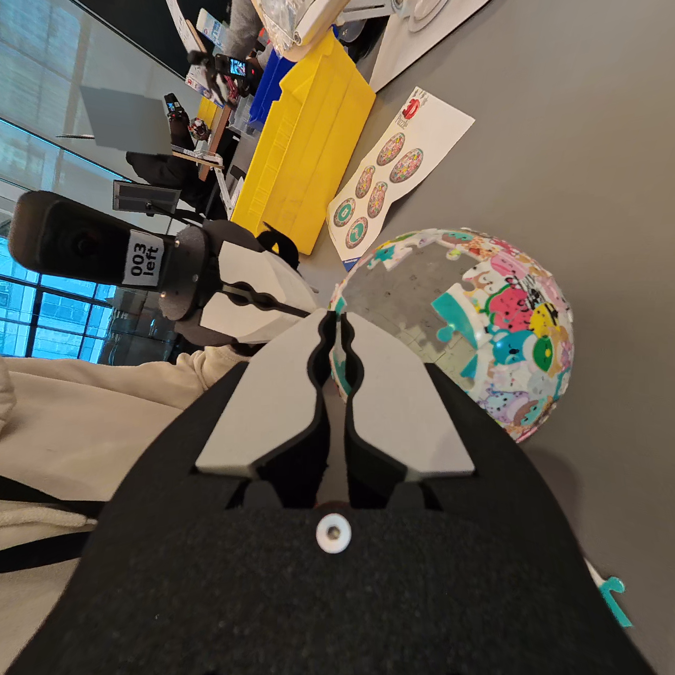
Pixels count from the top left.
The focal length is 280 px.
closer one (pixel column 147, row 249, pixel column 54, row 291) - Pixel column 147, row 249
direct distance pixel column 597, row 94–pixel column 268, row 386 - 29.8 centimeters
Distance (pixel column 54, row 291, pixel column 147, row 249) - 640.8 centimeters
